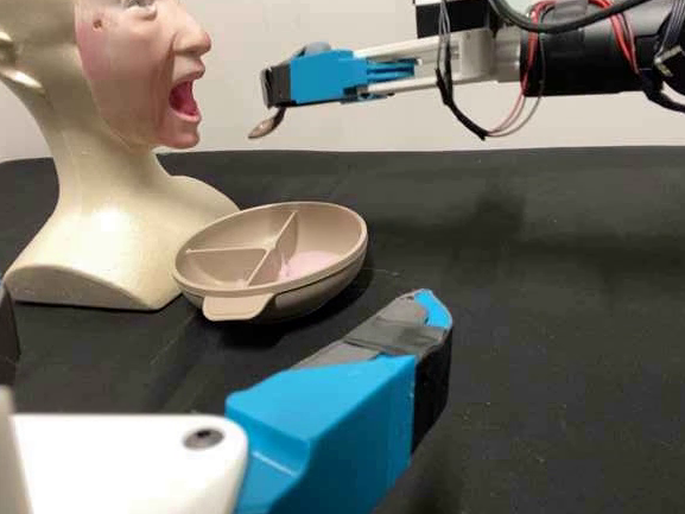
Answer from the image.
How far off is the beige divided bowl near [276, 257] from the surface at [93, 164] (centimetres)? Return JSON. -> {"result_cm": 19.1}
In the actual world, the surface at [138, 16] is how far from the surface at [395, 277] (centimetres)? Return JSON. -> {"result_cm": 29.6}
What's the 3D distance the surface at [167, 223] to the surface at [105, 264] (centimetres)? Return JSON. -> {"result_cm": 7.3}
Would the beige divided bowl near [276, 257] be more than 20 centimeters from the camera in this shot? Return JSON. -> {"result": true}
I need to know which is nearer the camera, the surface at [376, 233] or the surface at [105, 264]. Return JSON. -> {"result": "surface at [105, 264]"}
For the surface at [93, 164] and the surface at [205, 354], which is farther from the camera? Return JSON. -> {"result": "surface at [93, 164]"}
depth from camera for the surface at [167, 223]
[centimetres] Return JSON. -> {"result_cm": 52.6}
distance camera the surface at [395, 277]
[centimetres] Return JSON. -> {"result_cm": 47.4}
